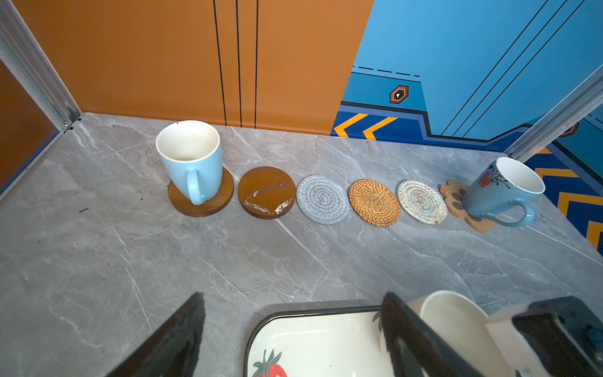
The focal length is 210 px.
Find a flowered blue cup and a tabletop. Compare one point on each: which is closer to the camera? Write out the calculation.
Flowered blue cup: pixel (499, 192), depth ≈ 38.2 cm
Tabletop: pixel (131, 244), depth ≈ 31.3 cm
Compare the depths: 31.3 < 38.2
Closer: tabletop
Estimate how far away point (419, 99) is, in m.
0.518
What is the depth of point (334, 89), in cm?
48.7
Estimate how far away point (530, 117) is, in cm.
58.2
